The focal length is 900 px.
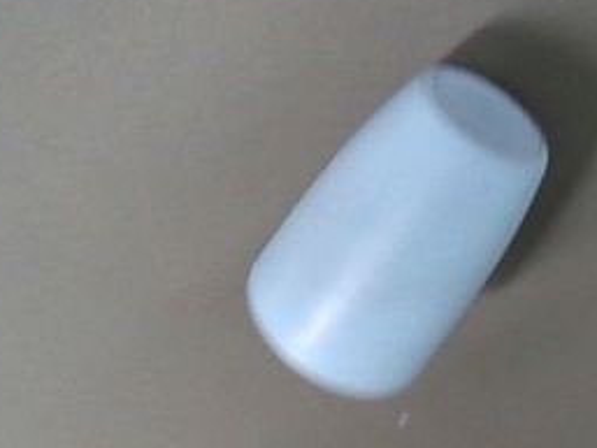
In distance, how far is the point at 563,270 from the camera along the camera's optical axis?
361 millimetres

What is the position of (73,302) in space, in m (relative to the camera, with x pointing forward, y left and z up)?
(0.454, 0.106, -0.039)

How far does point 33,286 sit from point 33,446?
125 millimetres

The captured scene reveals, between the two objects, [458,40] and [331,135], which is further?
[331,135]

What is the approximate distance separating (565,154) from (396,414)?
0.557 feet

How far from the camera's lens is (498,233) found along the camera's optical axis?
299 millimetres

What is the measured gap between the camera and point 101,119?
1.269 ft

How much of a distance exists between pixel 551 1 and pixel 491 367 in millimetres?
176

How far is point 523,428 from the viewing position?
42.0 cm

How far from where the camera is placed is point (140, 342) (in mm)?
458

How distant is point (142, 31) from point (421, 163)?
0.130m

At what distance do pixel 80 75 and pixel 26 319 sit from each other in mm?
149

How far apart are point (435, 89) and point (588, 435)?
0.675ft

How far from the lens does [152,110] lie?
1.237 ft

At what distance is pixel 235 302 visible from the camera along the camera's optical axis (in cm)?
42.4

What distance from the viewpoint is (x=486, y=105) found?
300 mm

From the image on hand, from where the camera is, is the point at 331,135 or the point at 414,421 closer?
the point at 331,135

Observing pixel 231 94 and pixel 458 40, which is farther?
pixel 231 94

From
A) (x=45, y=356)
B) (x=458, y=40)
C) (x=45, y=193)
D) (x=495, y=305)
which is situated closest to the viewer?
(x=458, y=40)

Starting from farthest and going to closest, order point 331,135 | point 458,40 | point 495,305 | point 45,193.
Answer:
point 45,193 → point 495,305 → point 331,135 → point 458,40

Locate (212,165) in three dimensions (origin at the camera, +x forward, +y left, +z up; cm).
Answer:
(38.3, 3.4, 2.3)

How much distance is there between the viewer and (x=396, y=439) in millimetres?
448

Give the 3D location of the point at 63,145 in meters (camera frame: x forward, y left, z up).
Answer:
(0.401, 0.096, 0.033)
